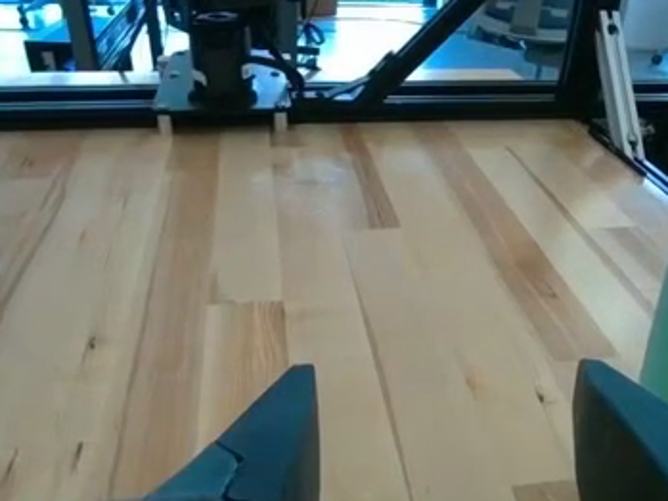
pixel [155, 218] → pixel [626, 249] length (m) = 0.331
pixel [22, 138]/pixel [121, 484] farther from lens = pixel [22, 138]
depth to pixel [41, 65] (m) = 2.353
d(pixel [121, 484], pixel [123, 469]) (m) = 0.008
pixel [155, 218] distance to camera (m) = 0.451
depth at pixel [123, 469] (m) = 0.262
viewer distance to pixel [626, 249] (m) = 0.418
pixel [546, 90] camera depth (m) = 0.659
